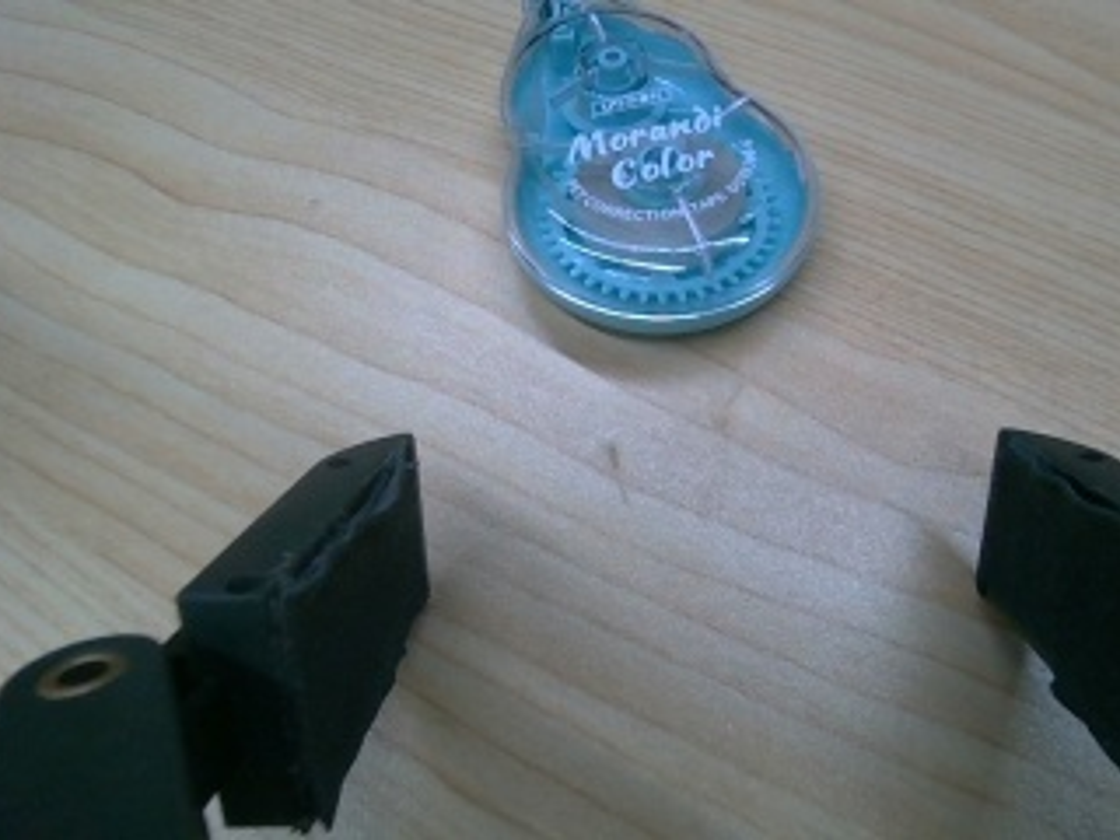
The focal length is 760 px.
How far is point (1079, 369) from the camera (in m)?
0.12
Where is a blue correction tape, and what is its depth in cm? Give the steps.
Position in the image: (659, 183)
Edge pixels: (516, 168), (810, 168)
Size in the image = 810 - 516 = 294 px
Physical size ~ 5.0 cm
Distance = focal length * physical size / size in the image = 760 * 5.0 / 294 = 12.9 cm
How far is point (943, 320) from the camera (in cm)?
12.6
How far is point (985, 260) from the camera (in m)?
0.13
